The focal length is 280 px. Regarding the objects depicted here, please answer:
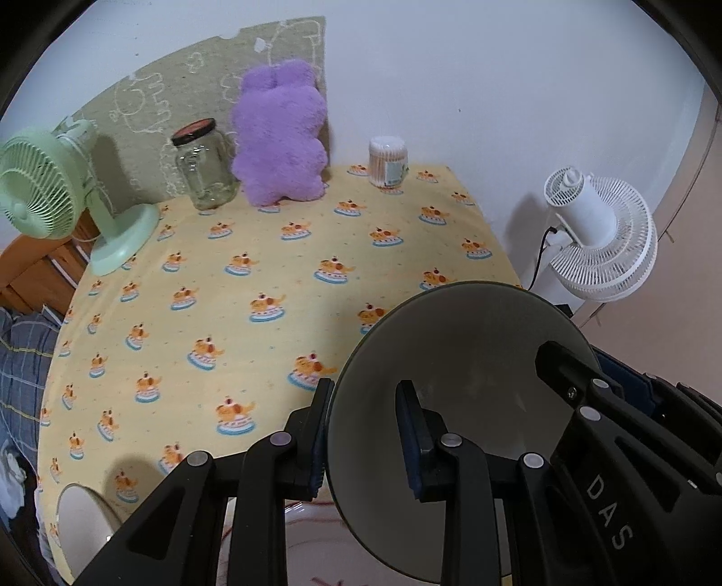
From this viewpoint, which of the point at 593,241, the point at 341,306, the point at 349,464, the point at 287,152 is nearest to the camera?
the point at 349,464

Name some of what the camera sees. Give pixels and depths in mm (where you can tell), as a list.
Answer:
- pale dish [83,514]
- grey bowl [469,333]: 125 mm
- white plate [315,536]: 149 mm
- yellow tablecloth [270,252]: 320 mm

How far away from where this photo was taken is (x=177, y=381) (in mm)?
230

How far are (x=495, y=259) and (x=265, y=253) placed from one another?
287 millimetres

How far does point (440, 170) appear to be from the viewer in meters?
0.435

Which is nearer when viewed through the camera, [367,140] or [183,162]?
[183,162]

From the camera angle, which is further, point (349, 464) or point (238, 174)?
point (238, 174)

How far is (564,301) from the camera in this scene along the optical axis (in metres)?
1.045

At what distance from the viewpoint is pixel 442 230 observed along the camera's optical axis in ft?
1.128

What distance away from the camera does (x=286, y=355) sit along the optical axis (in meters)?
0.250

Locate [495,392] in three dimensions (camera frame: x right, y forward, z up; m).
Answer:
(0.070, 0.131, -0.041)

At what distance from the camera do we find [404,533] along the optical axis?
0.085 m

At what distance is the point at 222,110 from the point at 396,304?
16.16 inches

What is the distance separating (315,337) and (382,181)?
26.8cm

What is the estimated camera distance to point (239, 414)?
0.716 ft

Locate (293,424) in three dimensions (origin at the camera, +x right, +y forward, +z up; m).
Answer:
(-0.024, 0.086, -0.037)

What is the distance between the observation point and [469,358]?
0.130m

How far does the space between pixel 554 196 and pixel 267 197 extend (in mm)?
481
